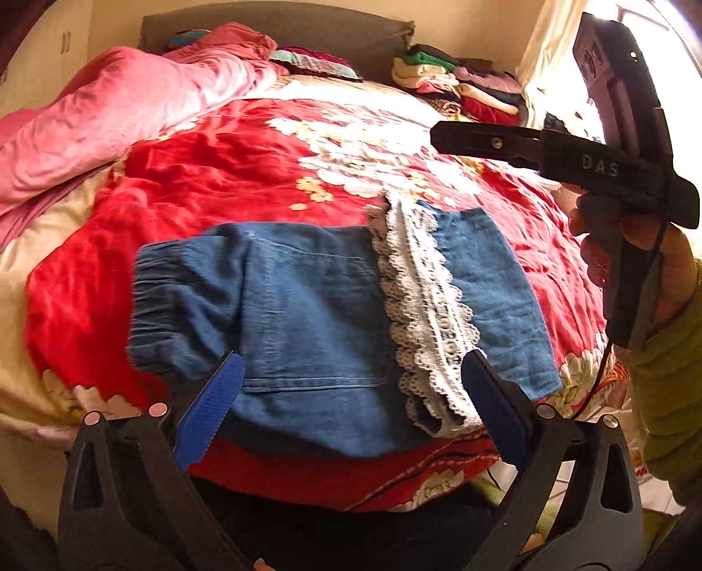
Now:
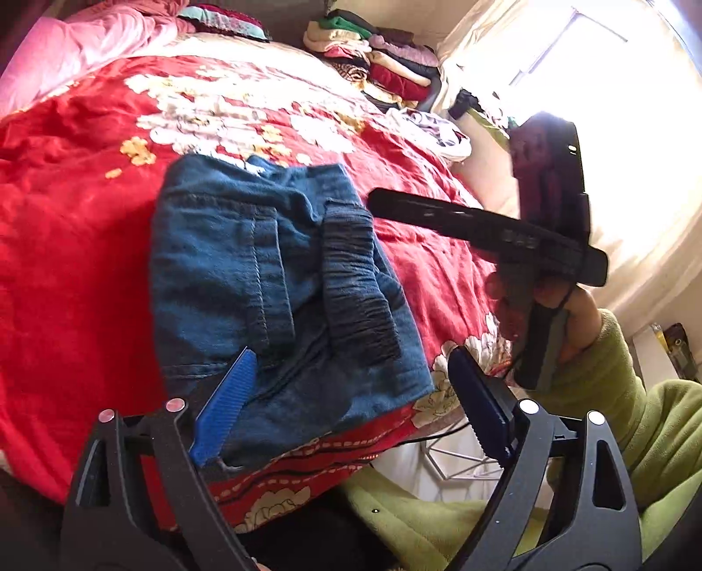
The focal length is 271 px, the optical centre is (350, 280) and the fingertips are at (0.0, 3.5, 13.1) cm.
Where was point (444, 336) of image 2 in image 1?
[567, 348]
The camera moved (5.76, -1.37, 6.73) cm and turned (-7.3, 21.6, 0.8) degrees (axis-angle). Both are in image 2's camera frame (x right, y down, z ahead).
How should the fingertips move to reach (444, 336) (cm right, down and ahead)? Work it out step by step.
In image 1: (567, 348)
Lens distortion: too large to triangulate
Estimated depth ≈ 25.6 cm
Right of the camera ≈ 9.4 cm
Down from the camera ≈ 5.6 cm
From the fingertips = (right, down, depth) - fingertips = (9.4, 5.6, 25.6) - (0.0, 3.5, 13.1) = (9.4, 2.1, 12.5) cm
Between the fingers? no
